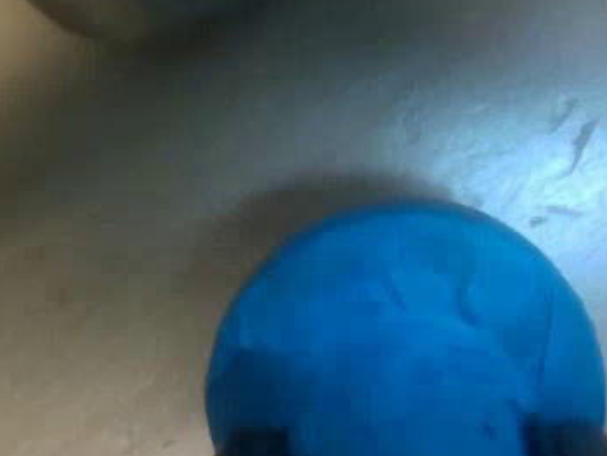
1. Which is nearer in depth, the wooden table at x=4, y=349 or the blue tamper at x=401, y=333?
blue tamper
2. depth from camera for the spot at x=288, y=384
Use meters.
0.112
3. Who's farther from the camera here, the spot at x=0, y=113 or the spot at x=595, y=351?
spot at x=0, y=113
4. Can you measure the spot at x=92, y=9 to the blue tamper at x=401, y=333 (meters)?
0.056
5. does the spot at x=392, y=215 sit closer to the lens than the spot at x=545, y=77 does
yes
